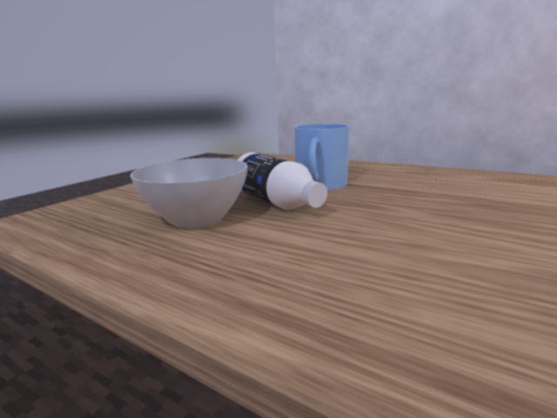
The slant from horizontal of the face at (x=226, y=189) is 70°.
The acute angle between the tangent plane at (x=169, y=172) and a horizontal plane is 71°.
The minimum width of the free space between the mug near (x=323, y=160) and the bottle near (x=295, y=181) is 1.0 inches.
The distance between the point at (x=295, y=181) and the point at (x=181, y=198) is 5.4 inches.
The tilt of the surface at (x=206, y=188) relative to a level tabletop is 77°.
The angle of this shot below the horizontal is 19°.
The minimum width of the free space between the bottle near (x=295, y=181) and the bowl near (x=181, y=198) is 0.9 inches.
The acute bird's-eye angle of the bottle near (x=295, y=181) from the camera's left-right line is 55°.
